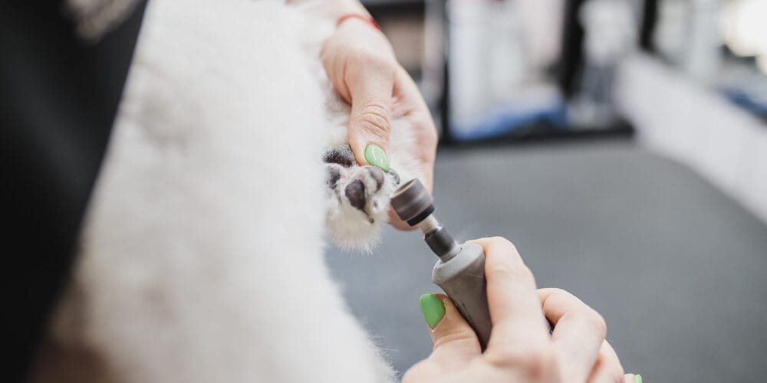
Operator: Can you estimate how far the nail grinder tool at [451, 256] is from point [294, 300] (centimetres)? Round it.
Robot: 9 centimetres
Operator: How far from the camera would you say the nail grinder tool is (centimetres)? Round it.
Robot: 44 centimetres
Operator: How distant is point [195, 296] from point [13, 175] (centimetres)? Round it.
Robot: 9 centimetres
